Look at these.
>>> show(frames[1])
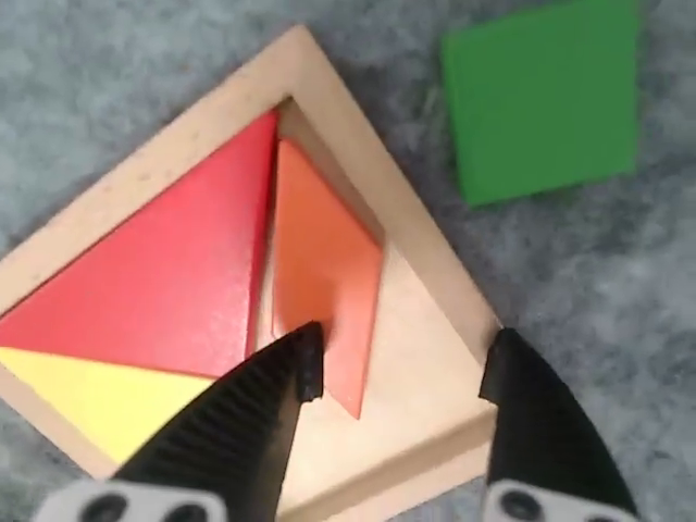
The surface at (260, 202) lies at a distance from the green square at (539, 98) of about 63 millimeters.
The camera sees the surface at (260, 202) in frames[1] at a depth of 112 millimeters.
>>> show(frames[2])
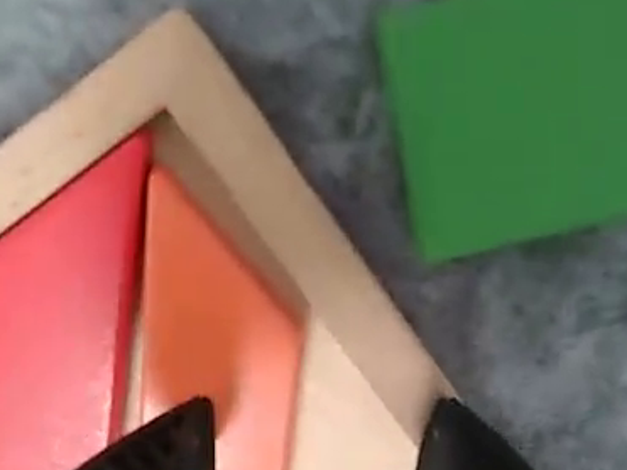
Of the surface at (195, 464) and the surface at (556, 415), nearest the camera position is the surface at (195, 464).
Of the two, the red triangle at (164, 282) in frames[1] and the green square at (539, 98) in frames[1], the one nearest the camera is the green square.
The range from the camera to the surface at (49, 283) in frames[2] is 117 millimeters.
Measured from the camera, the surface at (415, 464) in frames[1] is 143 millimeters away.
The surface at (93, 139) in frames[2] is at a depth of 111 millimeters.
